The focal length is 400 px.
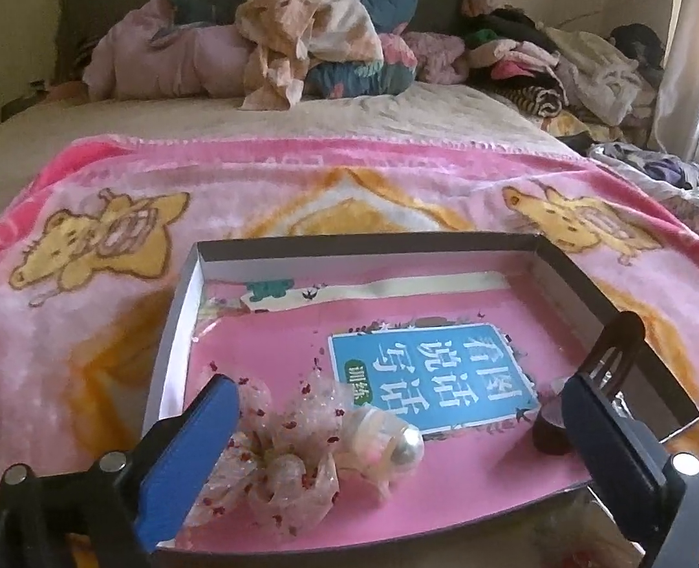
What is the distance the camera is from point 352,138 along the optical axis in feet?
1.935

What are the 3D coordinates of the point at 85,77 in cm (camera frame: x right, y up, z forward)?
(-102.9, 74.9, 110.7)

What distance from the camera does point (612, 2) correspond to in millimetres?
1468

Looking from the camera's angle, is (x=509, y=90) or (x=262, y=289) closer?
(x=262, y=289)

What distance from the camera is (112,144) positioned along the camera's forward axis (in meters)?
0.541

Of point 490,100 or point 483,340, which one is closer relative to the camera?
point 483,340

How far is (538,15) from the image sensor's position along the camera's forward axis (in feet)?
5.477

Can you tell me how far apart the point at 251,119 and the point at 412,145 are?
0.388 metres

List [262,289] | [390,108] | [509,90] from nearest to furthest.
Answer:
1. [262,289]
2. [390,108]
3. [509,90]

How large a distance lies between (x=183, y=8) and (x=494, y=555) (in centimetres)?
192.1

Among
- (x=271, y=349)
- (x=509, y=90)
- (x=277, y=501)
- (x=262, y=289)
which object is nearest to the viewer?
(x=277, y=501)

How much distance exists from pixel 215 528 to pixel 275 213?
12.32 inches

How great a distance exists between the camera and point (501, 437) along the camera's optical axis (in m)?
0.204

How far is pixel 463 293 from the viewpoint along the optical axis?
12.33 inches

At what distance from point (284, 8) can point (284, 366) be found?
99.8 centimetres

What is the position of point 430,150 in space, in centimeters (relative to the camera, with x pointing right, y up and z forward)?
(12.8, 21.4, 60.4)

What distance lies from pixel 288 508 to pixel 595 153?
4.938 feet

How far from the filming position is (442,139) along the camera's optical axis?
0.718 meters

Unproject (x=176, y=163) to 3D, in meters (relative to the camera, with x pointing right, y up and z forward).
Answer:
(-0.243, 0.162, 0.499)

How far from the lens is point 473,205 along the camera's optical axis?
45.3 cm

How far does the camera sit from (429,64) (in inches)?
52.86

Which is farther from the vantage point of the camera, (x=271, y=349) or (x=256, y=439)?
(x=271, y=349)

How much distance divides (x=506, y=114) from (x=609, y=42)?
1138 mm
